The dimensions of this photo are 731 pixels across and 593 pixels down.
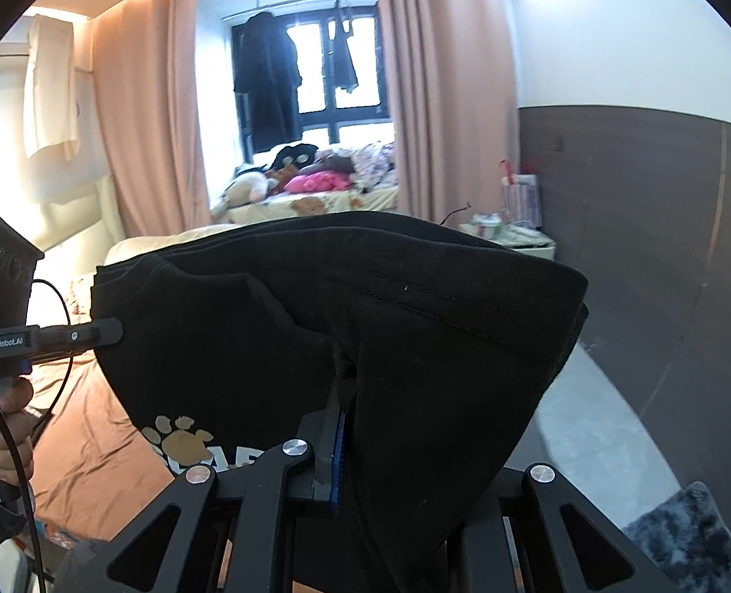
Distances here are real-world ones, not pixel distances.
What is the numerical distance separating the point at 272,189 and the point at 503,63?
1.648 m

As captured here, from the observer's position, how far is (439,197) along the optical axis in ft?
5.894

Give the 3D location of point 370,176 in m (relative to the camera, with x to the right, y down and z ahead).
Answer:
(0.031, -0.726, 1.918)

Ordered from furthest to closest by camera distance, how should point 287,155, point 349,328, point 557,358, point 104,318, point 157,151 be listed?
point 287,155, point 157,151, point 104,318, point 349,328, point 557,358

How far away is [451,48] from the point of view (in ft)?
4.701

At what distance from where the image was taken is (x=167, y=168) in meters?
1.588

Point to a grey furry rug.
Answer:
[685,541]

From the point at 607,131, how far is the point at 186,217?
2.220 m

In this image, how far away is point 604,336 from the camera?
1.250m

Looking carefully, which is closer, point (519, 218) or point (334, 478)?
point (334, 478)

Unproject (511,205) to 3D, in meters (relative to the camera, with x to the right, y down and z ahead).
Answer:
(0.825, -0.522, 1.714)

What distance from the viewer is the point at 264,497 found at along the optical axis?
0.061m

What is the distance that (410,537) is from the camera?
0.239 feet

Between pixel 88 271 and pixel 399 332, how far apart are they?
202.6 centimetres

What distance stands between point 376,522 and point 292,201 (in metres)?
1.960

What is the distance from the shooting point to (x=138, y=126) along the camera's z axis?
1.413 meters

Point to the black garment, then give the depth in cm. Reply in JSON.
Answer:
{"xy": [399, 328], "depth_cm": 8.8}

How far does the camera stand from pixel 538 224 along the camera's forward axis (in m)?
1.687

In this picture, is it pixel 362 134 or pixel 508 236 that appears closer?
pixel 508 236
